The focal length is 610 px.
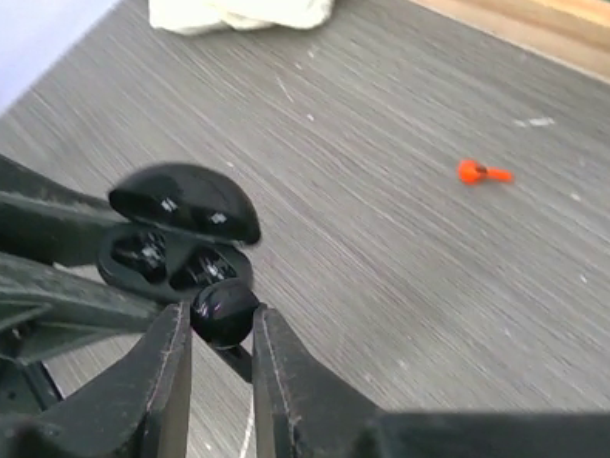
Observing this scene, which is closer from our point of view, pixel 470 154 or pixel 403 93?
pixel 470 154

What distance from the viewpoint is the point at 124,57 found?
58.4 centimetres

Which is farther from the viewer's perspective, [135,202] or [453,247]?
[453,247]

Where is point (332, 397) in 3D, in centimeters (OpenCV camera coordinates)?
(0.4, 2.5, 8.9)

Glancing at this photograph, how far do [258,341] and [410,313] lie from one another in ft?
0.933

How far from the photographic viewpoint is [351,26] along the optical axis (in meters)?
0.510

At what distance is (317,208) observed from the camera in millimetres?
443

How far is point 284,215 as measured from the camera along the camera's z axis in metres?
0.448

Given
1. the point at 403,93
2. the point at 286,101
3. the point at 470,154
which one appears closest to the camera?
the point at 470,154

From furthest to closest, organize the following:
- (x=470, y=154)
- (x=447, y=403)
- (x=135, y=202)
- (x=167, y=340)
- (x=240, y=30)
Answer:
(x=240, y=30) > (x=470, y=154) > (x=447, y=403) > (x=135, y=202) > (x=167, y=340)

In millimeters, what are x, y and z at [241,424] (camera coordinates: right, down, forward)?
(-41, 127, 387)

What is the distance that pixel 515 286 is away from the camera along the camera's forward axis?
379mm

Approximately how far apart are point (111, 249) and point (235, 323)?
2.51 inches

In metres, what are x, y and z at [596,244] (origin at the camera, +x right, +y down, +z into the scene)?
(0.170, 0.009, 0.376)

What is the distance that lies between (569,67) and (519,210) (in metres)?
0.112

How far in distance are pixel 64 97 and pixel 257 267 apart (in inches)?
11.85

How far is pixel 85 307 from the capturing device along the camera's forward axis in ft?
0.600

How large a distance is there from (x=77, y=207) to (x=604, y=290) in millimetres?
302

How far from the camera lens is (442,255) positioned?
40.0 cm

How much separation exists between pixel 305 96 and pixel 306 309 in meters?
0.180

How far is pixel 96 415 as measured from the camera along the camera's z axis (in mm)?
77

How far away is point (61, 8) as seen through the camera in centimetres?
64.8

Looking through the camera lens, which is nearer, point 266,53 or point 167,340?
point 167,340
